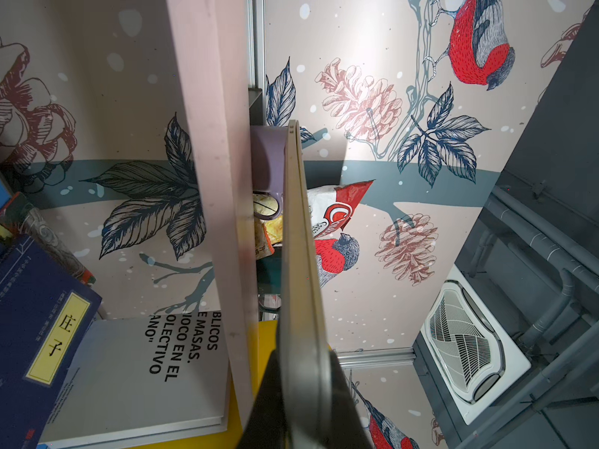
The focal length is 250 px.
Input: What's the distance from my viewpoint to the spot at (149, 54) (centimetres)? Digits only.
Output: 39.0
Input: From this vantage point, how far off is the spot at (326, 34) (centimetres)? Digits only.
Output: 38.2
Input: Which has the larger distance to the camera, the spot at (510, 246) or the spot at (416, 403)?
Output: spot at (510, 246)
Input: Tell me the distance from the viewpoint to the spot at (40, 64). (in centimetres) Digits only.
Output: 38.0
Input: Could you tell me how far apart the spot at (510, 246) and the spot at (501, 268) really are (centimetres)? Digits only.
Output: 19.5
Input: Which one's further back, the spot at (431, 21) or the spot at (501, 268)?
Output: spot at (501, 268)
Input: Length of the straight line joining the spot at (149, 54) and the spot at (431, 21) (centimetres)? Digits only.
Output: 43.7
